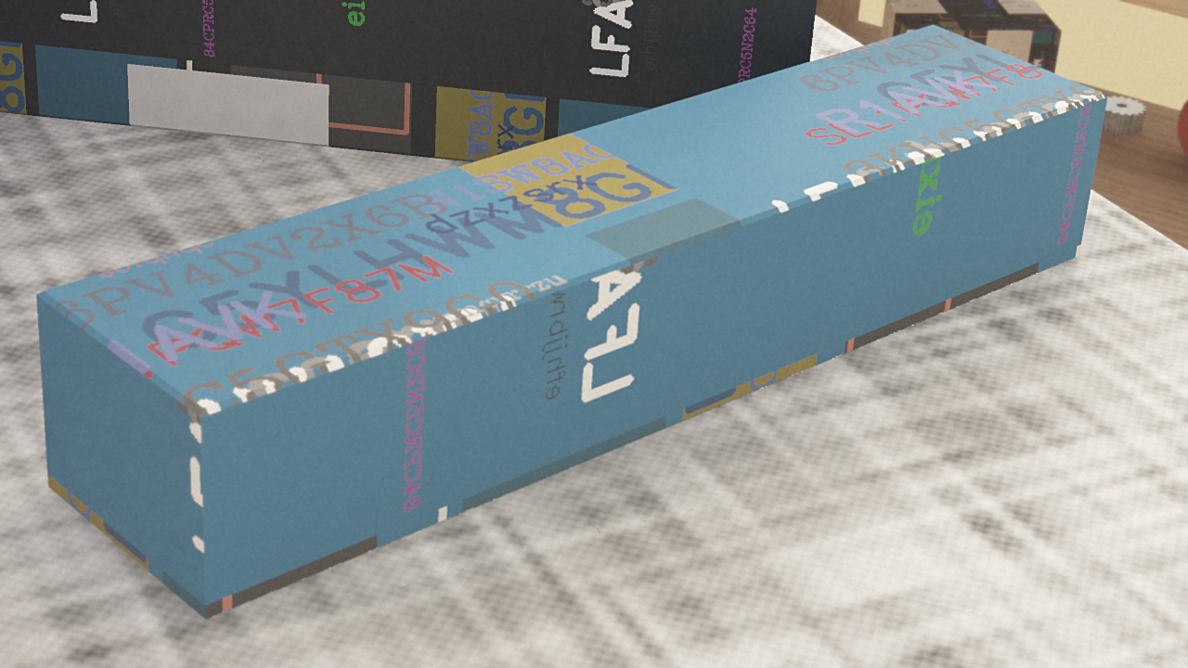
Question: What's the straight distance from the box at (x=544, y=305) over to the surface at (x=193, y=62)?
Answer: 154 mm

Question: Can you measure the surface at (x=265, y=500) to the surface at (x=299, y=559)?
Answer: 14 mm

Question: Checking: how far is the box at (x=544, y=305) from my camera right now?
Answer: 359 mm

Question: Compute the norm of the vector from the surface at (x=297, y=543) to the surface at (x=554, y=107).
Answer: 160 mm

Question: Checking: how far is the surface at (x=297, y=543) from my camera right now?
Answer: 343 mm

